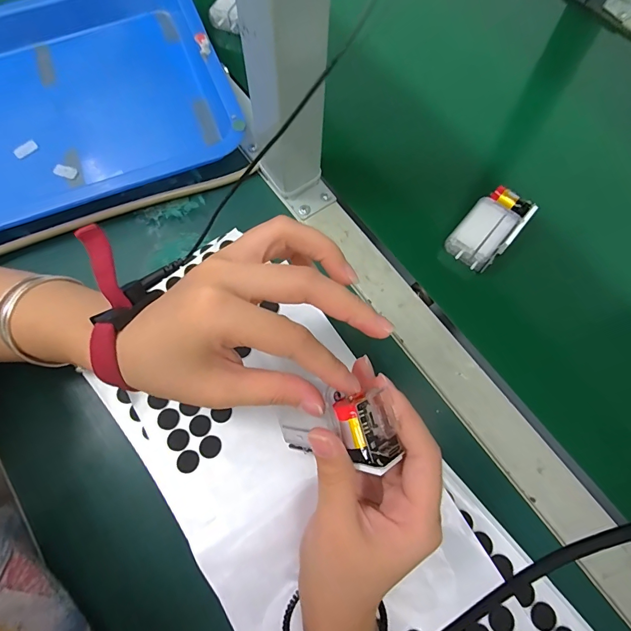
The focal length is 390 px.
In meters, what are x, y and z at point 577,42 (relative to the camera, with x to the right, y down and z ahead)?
(0.341, -0.356, 0.507)

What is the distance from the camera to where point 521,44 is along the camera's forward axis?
0.665 m

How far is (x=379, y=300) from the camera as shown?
32.8 cm

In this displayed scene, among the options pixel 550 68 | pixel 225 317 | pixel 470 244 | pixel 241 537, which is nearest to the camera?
pixel 225 317

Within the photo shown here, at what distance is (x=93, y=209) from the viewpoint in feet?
1.145

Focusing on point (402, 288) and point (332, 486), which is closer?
point (332, 486)

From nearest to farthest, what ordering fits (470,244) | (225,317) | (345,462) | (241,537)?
(225,317)
(345,462)
(241,537)
(470,244)

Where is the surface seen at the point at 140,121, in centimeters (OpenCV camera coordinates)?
(-18.1, -20.0, 40.1)

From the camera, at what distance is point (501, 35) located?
65.6 cm

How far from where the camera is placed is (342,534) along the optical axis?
0.181 metres

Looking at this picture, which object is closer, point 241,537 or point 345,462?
point 345,462

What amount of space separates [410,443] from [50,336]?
207mm

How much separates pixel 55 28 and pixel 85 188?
0.190m

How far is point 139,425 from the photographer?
0.275 m

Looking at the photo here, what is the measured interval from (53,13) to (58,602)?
527mm

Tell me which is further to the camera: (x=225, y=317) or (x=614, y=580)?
(x=614, y=580)

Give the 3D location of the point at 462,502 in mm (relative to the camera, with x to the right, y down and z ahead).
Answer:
(97, 123, 255)

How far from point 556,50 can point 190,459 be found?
66.6cm

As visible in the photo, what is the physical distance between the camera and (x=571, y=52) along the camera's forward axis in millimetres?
518

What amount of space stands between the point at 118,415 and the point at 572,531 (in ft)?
1.082

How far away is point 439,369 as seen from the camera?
309 mm

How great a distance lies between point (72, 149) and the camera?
38.1cm

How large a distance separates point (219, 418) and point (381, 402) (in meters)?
0.133
